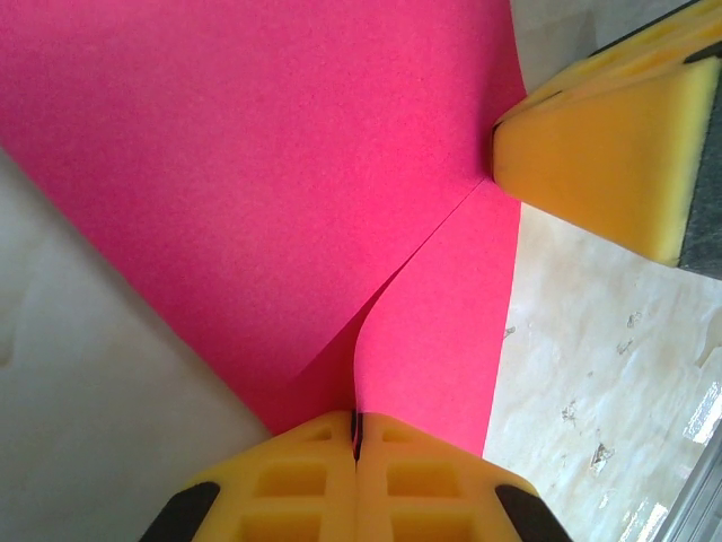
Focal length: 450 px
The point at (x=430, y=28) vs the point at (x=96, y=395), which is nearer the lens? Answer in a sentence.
The point at (x=96, y=395) sits closer.

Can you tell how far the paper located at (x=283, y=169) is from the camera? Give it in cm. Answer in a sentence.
It's 7.6 cm away.

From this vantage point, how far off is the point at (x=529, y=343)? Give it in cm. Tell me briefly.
Estimated at 12.9 cm.

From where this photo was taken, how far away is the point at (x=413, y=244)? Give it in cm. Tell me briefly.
Depth: 9.5 cm.

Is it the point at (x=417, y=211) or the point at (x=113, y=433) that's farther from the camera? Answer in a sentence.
The point at (x=417, y=211) is more distant.

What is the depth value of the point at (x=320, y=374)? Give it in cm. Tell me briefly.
8.8 cm, roughly.

